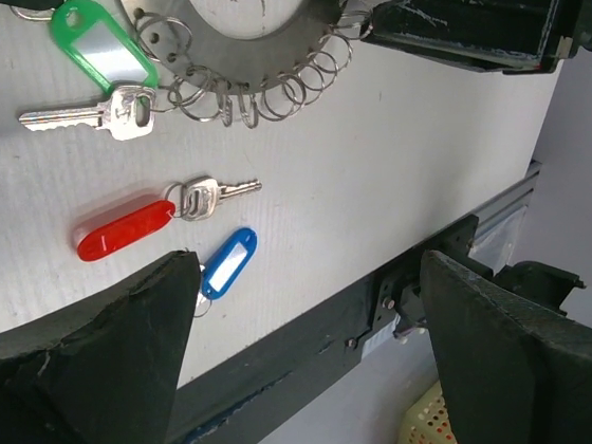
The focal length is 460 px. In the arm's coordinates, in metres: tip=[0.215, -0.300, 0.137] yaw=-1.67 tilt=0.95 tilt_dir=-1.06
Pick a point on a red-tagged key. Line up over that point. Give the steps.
Red-tagged key: at (139, 224)
Going straight down, the gripper lands at: (148, 189)
Gap right in the picture ≈ -0.008 m
Gap up in the picture ≈ -0.015 m
Picture right, in the arm's axes = (cos(yaw), sin(yaw)) = (cos(-1.67), sin(-1.67)) = (-0.099, -0.995)
Picture up, in the arm's axes = (-sin(yaw), cos(yaw)) = (0.995, -0.099)
Move = gap right · picture right + gap up · picture up = -0.008 · (-0.099, -0.995) + (-0.015) · (0.995, -0.099) = (-0.014, 0.009) m
Target = tip + move = (0.215, -0.300) + (-0.014, 0.009) = (0.201, -0.291) m
Distance to move = √((-0.014)² + 0.009²) = 0.017 m
Already lined up (within 0.02 m)? 0.017 < 0.02, so yes
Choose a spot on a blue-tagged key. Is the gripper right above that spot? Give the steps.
Blue-tagged key: at (225, 264)
Going straight down, the gripper lands at: (148, 189)
Gap right in the picture ≈ 0.042 m
Gap up in the picture ≈ -0.058 m
Picture right, in the arm's axes = (cos(yaw), sin(yaw)) = (cos(-1.67), sin(-1.67)) = (-0.099, -0.995)
Picture up, in the arm's axes = (-sin(yaw), cos(yaw)) = (0.995, -0.099)
Move = gap right · picture right + gap up · picture up = 0.042 · (-0.099, -0.995) + (-0.058) · (0.995, -0.099) = (-0.062, -0.036) m
Target = tip + move = (0.215, -0.300) + (-0.062, -0.036) = (0.153, -0.336) m
Distance to move = √((-0.062)² + (-0.036)²) = 0.072 m
Lined up (within 0.02 m)? 0.072 ≥ 0.02, so no
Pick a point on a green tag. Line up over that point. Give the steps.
Green tag: at (92, 39)
Going straight down, the gripper lands at: (148, 189)
Gap right in the picture ≈ -0.019 m
Gap up in the picture ≈ 0.066 m
Picture right, in the arm's axes = (cos(yaw), sin(yaw)) = (cos(-1.67), sin(-1.67)) = (-0.099, -0.995)
Picture up, in the arm's axes = (-sin(yaw), cos(yaw)) = (0.995, -0.099)
Move = gap right · picture right + gap up · picture up = -0.019 · (-0.099, -0.995) + 0.066 · (0.995, -0.099) = (0.068, 0.012) m
Target = tip + move = (0.215, -0.300) + (0.068, 0.012) = (0.283, -0.288) m
Distance to move = √(0.068² + 0.012²) = 0.069 m
Already lined up (within 0.02 m)? 0.069 ≥ 0.02, so no
